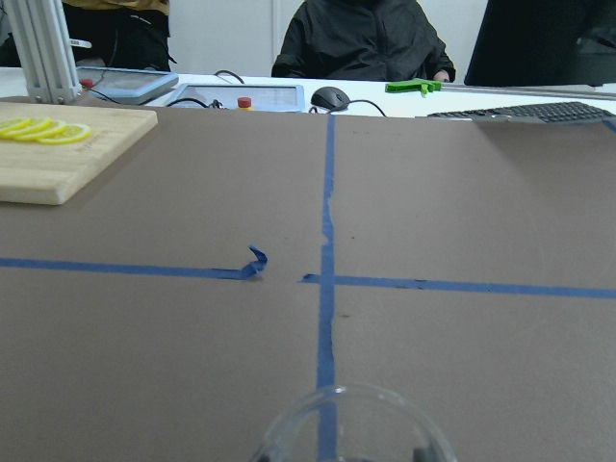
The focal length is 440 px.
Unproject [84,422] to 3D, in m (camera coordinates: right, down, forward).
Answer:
(-0.110, 0.094, 0.216)

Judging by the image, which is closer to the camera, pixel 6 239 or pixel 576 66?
pixel 6 239

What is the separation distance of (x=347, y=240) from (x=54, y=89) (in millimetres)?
513

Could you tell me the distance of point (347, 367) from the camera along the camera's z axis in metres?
0.252

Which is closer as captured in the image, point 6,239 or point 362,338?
point 362,338

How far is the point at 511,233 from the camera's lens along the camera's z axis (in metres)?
0.385

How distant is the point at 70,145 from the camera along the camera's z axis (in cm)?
47.1

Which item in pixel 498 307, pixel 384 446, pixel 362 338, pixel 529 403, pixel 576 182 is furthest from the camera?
pixel 576 182

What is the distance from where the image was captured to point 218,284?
31.1 centimetres

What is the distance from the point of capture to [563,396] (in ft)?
0.787

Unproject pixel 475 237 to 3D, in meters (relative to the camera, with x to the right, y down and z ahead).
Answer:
(0.141, 0.007, 0.377)

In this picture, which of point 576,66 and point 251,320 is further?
point 576,66

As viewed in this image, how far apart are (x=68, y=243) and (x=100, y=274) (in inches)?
2.21

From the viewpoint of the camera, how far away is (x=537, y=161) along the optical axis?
0.530 metres

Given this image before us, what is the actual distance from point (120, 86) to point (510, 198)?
93.2 centimetres

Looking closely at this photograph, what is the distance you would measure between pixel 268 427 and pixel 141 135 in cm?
42.9

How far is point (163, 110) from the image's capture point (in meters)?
0.644

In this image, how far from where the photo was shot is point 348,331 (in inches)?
10.86

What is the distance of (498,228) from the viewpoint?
39.1 centimetres

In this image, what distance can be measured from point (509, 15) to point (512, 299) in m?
0.504

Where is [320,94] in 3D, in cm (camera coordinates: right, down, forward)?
(2.8, -31.9, 105.2)

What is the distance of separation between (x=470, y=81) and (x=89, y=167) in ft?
1.827

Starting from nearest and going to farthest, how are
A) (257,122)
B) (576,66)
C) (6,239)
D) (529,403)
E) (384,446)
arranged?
(384,446)
(529,403)
(6,239)
(257,122)
(576,66)
